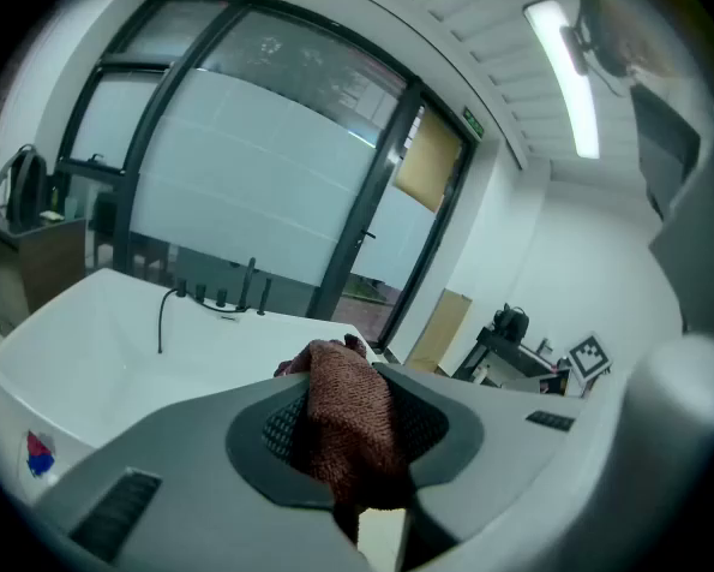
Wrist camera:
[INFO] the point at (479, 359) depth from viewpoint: 165.9 cm.
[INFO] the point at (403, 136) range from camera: 115.0 cm.
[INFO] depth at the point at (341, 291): 149.3 cm.
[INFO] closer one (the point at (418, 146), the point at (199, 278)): The point at (199, 278).
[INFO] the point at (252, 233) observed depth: 108.0 cm.
